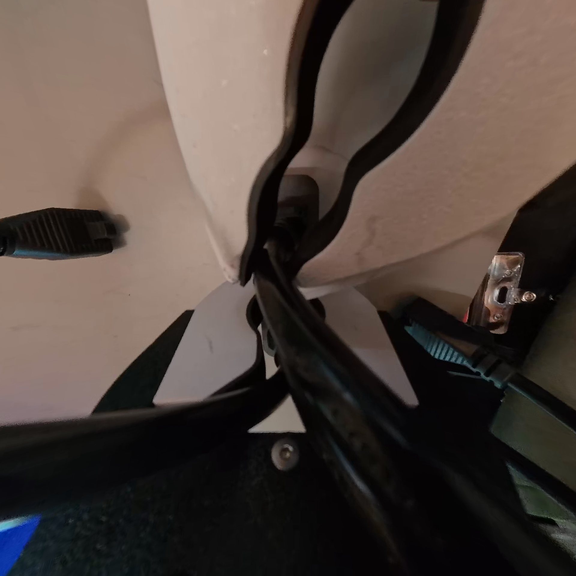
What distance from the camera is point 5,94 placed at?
0.134 m

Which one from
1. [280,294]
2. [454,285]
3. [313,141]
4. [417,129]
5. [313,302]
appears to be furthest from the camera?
[454,285]

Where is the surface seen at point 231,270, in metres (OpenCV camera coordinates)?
(-0.015, -0.005, 0.066)

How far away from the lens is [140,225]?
0.162 m

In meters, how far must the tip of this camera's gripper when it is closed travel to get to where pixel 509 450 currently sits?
0.192

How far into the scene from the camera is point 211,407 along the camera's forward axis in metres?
0.058

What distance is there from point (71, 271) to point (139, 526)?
0.653 ft

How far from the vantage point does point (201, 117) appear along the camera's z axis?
4.1 cm

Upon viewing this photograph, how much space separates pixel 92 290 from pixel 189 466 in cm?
19.0

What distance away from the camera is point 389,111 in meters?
0.133

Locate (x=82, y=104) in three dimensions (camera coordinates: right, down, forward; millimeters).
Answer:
(-116, -103, 136)

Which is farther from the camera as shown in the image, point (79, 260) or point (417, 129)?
point (79, 260)

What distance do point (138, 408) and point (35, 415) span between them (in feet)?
0.971

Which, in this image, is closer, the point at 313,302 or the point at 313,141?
the point at 313,302

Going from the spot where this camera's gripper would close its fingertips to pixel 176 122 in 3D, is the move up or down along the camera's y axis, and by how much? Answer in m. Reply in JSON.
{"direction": "up", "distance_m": 0.019}

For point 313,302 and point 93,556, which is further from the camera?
point 313,302

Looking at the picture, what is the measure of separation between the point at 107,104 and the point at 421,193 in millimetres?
178

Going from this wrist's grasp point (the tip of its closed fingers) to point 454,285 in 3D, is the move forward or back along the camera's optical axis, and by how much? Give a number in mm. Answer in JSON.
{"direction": "forward", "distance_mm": 29}

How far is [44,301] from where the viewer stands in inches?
7.41

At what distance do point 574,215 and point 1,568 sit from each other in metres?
0.518

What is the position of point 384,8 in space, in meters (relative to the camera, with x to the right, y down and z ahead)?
(0.046, -0.134, 0.116)

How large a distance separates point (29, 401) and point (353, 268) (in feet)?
1.115

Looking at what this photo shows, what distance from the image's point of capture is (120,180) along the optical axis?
0.152m

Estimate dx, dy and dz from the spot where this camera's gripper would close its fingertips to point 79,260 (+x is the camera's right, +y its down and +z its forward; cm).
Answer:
(-15.0, -0.9, 3.1)

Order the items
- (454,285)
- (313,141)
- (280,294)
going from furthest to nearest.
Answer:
1. (454,285)
2. (313,141)
3. (280,294)

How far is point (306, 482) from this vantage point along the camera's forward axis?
4.5 cm

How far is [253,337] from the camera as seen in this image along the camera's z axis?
0.082 meters
